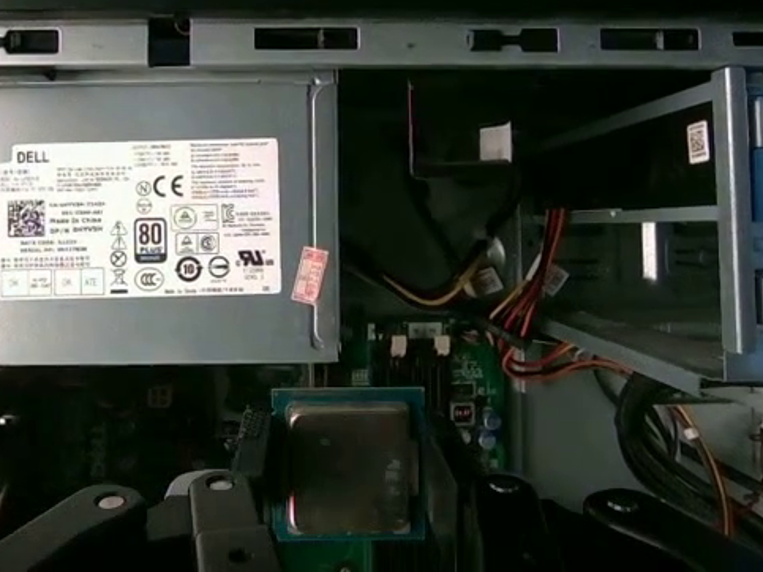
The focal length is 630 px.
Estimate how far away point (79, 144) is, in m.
0.171
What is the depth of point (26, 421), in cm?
26.1
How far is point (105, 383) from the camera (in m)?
0.305
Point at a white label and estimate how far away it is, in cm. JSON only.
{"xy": [169, 217], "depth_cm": 17.0}
